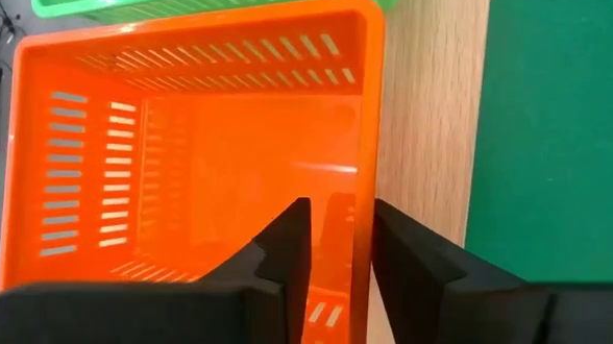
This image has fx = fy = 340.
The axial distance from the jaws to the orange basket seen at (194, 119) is 8.6 cm.
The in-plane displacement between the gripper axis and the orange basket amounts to 7.4 cm left and 1.2 cm up.
